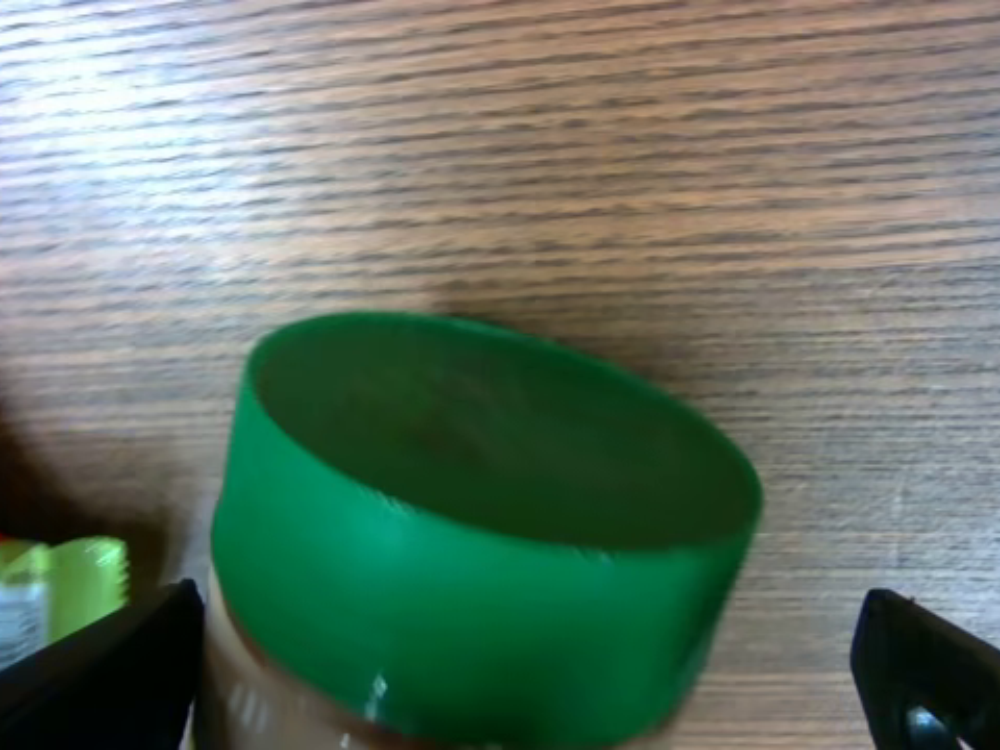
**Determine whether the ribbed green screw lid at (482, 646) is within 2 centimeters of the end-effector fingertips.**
No.

